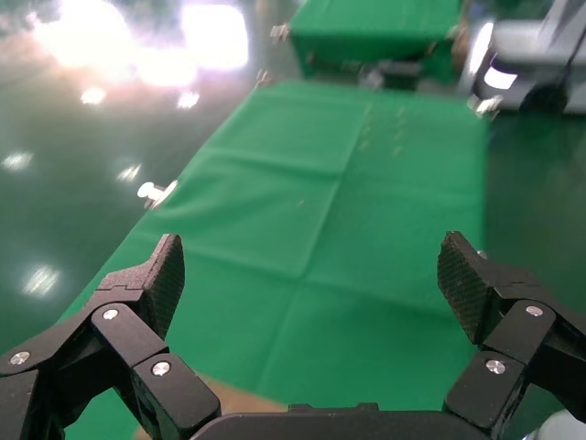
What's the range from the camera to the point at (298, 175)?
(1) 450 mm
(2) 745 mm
2
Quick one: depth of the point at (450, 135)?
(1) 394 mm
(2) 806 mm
2
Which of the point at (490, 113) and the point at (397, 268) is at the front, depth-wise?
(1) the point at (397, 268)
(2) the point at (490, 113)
1
